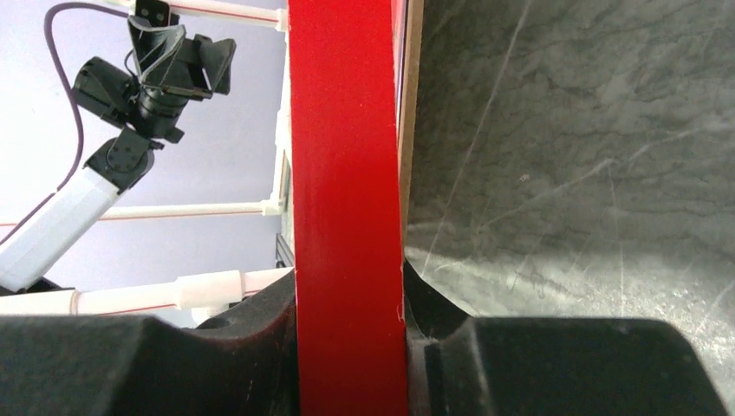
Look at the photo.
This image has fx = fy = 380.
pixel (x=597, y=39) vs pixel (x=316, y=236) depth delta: 8.4 centimeters
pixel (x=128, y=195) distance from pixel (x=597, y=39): 86.3 centimeters
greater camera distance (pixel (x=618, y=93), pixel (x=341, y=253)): pixel (x=618, y=93)
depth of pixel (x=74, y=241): 50.9 centimeters
